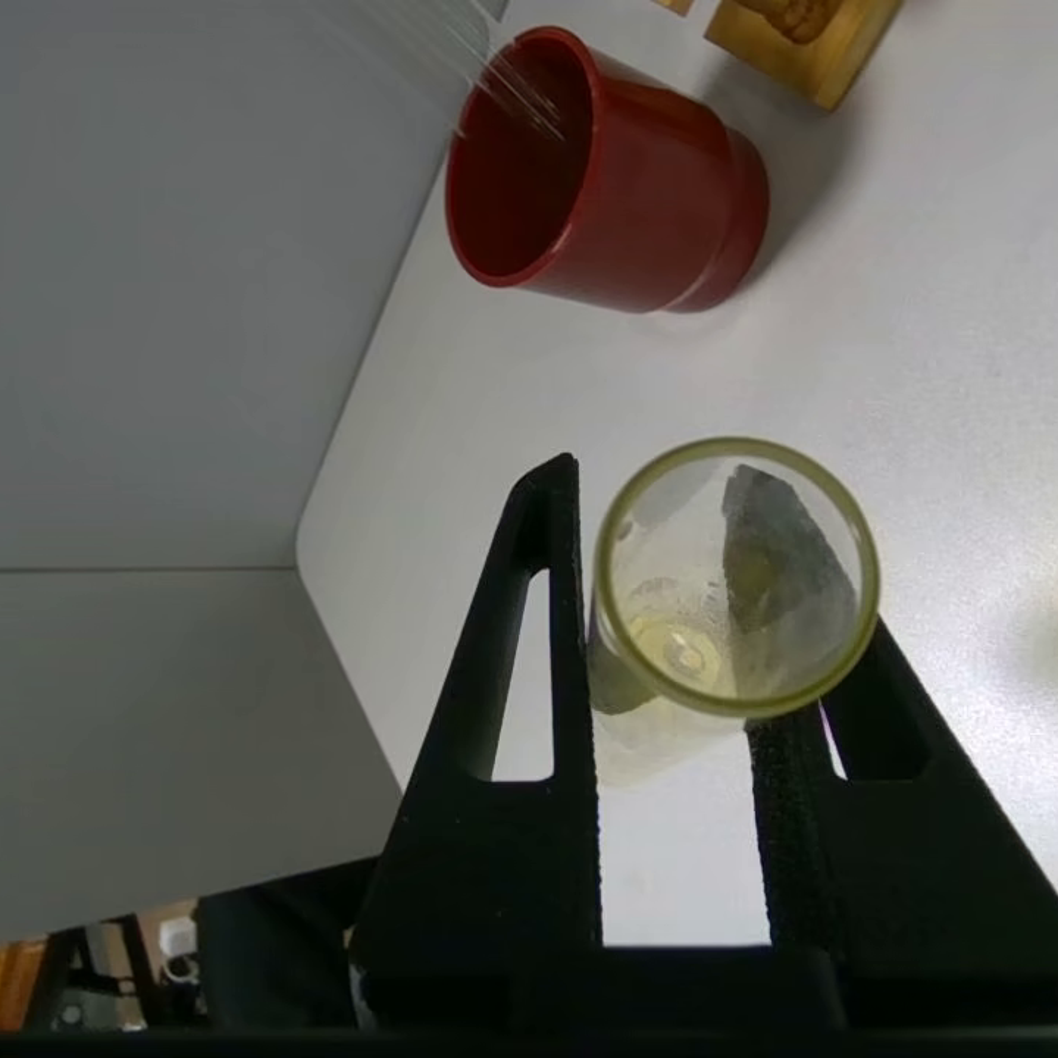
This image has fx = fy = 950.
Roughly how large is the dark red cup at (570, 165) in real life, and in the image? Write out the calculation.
Actual span ≈ 11.4 cm
Opposite edges: (453, 143), (768, 203)
Span in pixels = √((768 − 453)² + (203 − 143)²) = 321 px
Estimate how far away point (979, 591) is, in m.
0.275
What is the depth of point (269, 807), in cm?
86.0
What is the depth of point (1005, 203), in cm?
27.5
